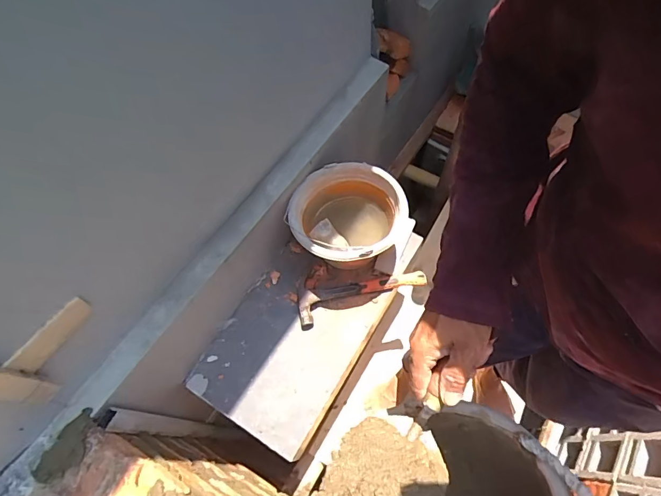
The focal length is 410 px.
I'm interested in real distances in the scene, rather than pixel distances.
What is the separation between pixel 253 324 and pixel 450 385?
2.126 feet

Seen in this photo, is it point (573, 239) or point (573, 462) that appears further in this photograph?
point (573, 462)

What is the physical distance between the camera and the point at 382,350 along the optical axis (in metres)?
1.196

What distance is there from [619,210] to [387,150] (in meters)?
1.342

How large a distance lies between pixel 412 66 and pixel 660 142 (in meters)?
1.171

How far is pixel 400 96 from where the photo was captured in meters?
1.333

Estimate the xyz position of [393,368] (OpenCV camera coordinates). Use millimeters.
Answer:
(182, 340, 1165)

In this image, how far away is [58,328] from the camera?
0.614m

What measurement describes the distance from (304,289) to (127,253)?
14.46 inches

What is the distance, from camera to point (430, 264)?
52.51 inches

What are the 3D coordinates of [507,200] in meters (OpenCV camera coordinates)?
(0.168, -0.045, 0.378)

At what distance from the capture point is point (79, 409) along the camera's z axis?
2.369 ft

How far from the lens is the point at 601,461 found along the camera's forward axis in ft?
3.410

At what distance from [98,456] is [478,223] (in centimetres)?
66.9

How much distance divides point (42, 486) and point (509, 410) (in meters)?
1.046

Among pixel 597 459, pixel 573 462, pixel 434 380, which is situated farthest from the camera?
pixel 573 462

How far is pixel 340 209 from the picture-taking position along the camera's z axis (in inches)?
39.22

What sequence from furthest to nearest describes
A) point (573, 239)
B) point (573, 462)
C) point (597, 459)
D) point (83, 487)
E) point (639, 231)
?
1. point (573, 462)
2. point (597, 459)
3. point (83, 487)
4. point (573, 239)
5. point (639, 231)

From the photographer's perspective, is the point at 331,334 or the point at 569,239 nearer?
the point at 569,239

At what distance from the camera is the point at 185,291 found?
797 millimetres

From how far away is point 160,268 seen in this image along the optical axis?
774 mm

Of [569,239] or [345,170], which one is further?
[345,170]

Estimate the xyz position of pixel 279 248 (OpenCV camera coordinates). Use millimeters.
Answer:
(-121, 0, 1027)
